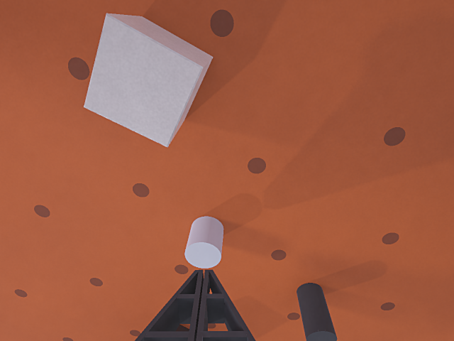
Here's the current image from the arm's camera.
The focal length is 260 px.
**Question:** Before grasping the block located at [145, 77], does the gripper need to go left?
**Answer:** Yes.

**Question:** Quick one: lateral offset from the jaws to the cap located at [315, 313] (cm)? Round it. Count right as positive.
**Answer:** 6

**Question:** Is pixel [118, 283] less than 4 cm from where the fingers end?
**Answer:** No.

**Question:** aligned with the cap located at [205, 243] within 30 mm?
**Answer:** Yes.

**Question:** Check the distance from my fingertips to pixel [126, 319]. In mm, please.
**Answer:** 106

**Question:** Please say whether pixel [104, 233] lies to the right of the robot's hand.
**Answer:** No.

